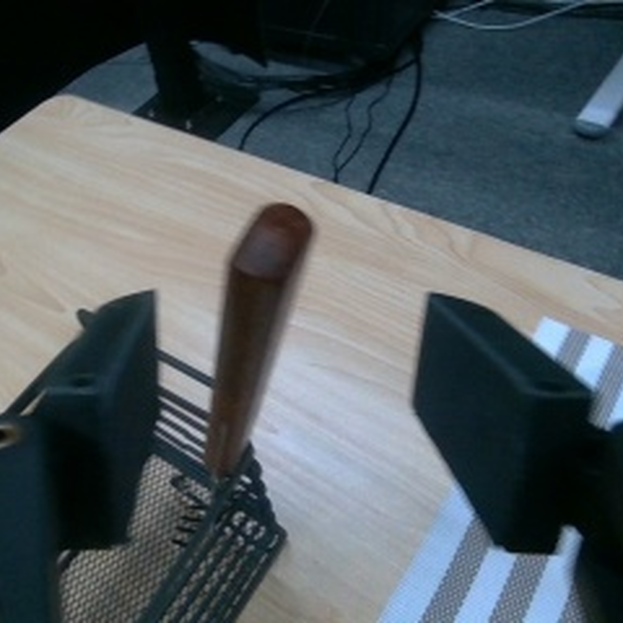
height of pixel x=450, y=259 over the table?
0.0 cm
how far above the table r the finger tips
19.3 cm
